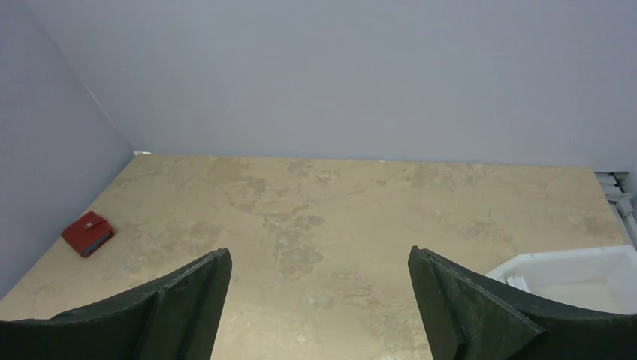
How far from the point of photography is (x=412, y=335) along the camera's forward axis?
470 millimetres

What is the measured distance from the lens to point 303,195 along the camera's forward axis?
27.67 inches

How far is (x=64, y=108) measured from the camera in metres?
0.761

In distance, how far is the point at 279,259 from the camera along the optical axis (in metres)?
0.598

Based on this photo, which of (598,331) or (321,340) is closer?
(598,331)

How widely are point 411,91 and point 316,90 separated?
18.5cm

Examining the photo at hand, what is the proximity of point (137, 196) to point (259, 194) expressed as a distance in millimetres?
320

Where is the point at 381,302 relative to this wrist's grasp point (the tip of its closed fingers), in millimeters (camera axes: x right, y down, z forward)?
(92, 159, 362)

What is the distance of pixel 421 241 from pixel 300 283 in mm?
224

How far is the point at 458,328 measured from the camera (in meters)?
0.097

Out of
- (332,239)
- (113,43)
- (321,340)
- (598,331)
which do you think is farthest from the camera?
(113,43)

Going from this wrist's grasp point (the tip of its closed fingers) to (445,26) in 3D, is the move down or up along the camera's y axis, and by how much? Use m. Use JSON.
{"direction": "up", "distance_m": 0.279}

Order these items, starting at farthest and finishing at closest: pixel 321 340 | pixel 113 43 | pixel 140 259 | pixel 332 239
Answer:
pixel 113 43 → pixel 140 259 → pixel 332 239 → pixel 321 340

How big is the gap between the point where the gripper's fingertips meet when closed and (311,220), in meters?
0.506

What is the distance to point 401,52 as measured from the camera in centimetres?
56.3

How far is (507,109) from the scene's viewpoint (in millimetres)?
588

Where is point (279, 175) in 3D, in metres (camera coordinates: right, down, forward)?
(-0.107, -0.022, 0.764)

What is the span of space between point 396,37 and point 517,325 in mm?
559

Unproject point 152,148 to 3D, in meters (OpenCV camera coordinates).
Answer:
(-0.487, -0.102, 0.920)

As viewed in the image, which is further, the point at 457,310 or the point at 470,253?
the point at 470,253

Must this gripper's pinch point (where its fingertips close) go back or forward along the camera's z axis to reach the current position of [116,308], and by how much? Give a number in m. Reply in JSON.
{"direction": "back", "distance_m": 0.073}

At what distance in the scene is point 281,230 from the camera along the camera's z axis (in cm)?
64.5

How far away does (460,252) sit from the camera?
21.62 inches

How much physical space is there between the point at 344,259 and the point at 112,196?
61.9 cm

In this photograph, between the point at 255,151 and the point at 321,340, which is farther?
the point at 255,151

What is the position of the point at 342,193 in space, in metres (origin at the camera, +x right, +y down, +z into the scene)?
(0.038, 0.020, 0.689)

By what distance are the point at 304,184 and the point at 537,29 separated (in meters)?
0.497
